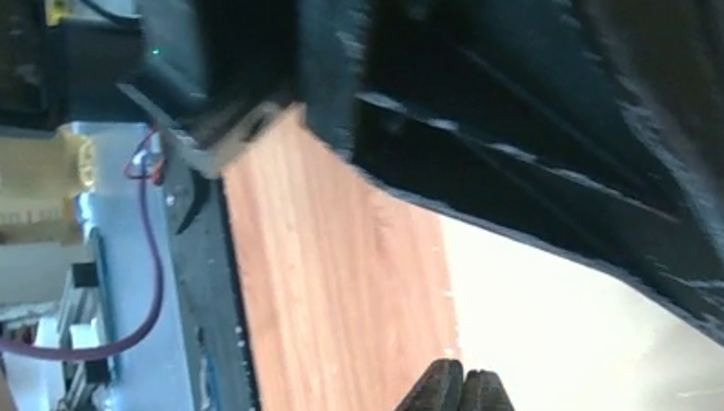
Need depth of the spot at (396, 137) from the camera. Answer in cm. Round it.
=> Approximately 13 cm
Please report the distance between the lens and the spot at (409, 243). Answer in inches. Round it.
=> Approximately 10 in
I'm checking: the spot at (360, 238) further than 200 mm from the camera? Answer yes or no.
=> Yes
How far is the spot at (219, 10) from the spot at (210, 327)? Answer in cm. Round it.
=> Approximately 41 cm
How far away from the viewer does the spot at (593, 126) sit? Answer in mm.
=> Approximately 109 mm
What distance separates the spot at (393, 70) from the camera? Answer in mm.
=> Approximately 115 mm
